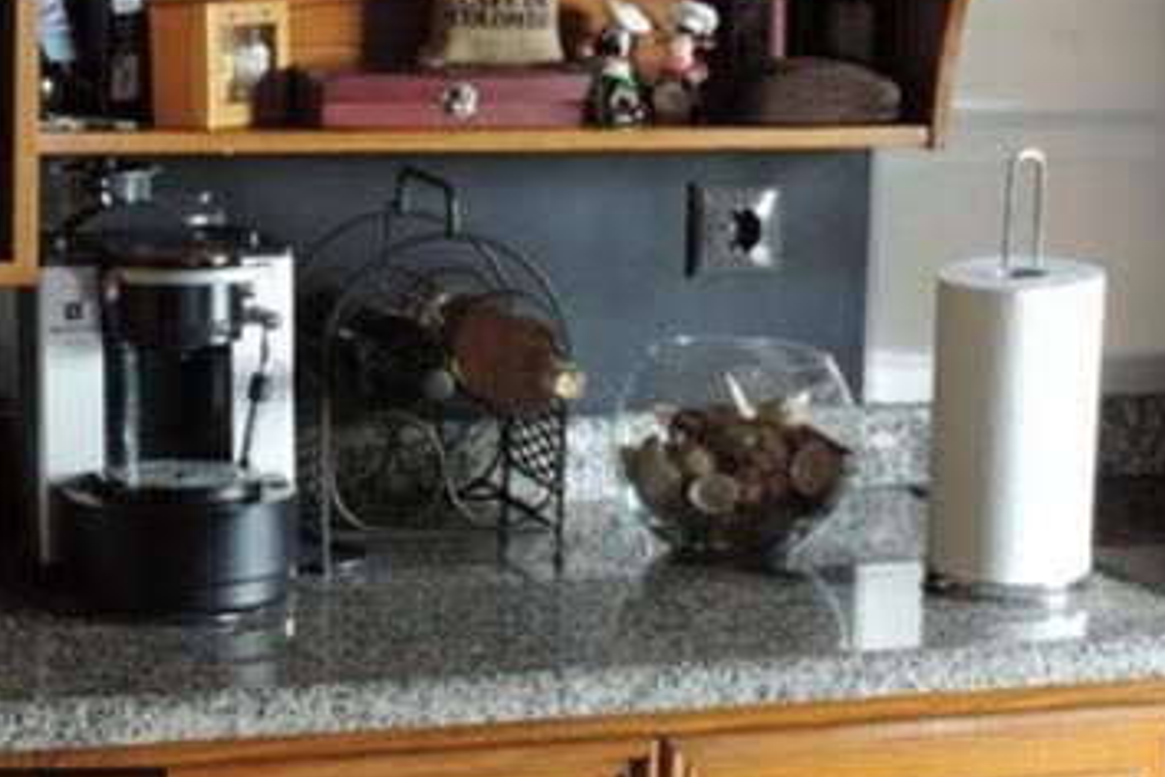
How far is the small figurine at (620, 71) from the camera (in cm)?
306.2
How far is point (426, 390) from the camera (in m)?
3.15
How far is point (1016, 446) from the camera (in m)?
2.92
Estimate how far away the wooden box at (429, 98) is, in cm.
299.4
